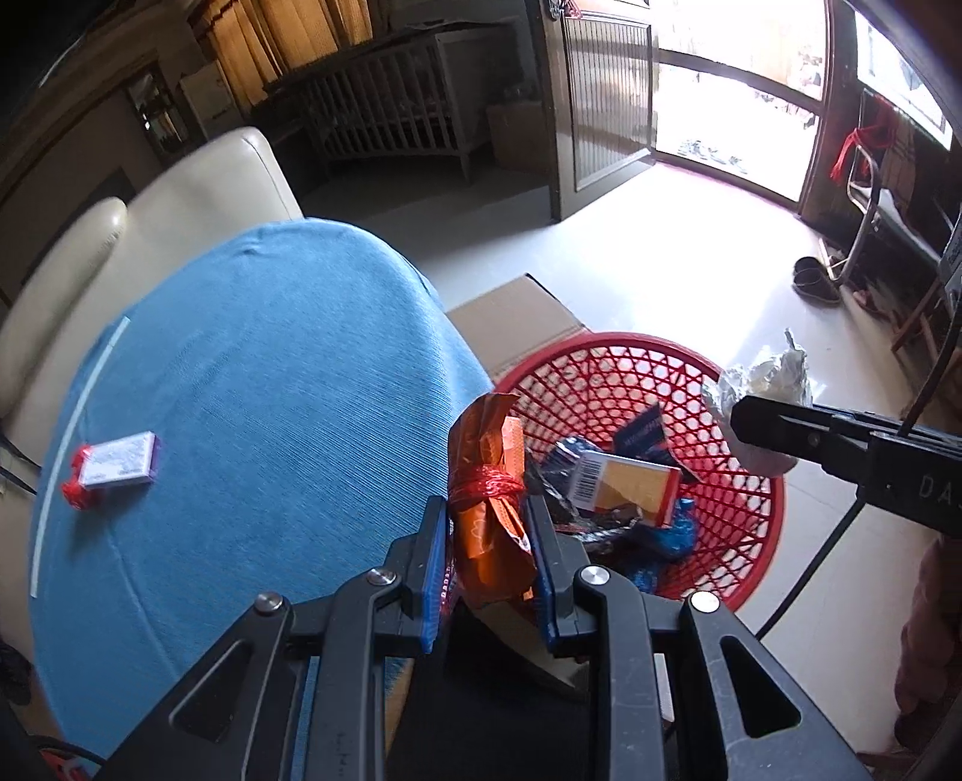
Is the orange wrapper farther from the camera or closer to it than the cardboard box near x=519, y=318?
closer
Down or up: in the picture, where is the orange wrapper compared with the cardboard box near x=519, y=318?
down
Is the orange wrapper too broad to fit between fingers with a 4 cm opening? Answer yes or no.
no
